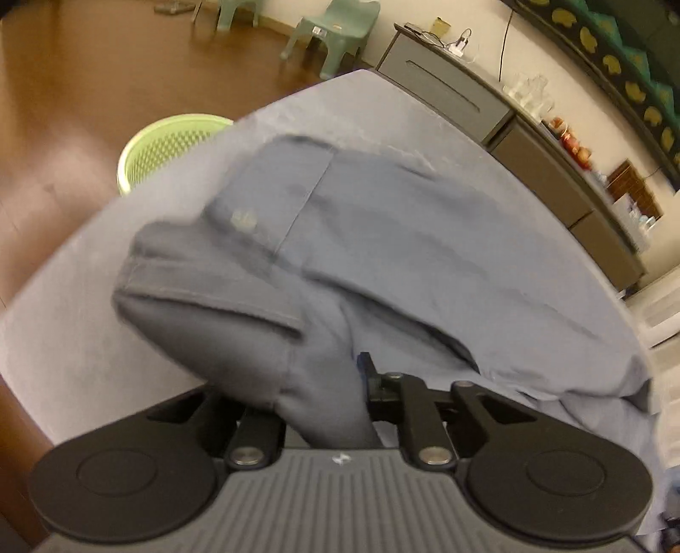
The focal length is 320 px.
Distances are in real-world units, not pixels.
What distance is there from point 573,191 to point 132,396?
1671 millimetres

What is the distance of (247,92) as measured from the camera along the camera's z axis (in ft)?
3.878

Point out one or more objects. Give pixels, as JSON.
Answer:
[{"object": "small pale round button", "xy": [244, 220]}, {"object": "pale grey-blue cloth", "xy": [425, 234]}]

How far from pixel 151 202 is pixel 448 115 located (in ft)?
4.711

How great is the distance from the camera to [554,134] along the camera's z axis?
1.247 meters

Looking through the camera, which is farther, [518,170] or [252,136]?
[518,170]

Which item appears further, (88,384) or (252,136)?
(252,136)

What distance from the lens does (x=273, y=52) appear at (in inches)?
58.29

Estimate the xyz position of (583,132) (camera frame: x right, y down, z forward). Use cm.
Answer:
(129.5, -86.4, 118.3)

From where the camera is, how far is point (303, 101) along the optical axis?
40.5 centimetres

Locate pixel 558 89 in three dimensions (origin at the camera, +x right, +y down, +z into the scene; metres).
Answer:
(1.121, -1.052, 1.116)

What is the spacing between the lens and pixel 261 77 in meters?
1.280

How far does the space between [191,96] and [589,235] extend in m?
1.930

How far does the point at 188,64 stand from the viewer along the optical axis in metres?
1.132

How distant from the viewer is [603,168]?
1.235 metres

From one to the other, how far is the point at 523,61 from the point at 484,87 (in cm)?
39.2

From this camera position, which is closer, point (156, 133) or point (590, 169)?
point (156, 133)

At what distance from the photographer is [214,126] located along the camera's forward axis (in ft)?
1.821
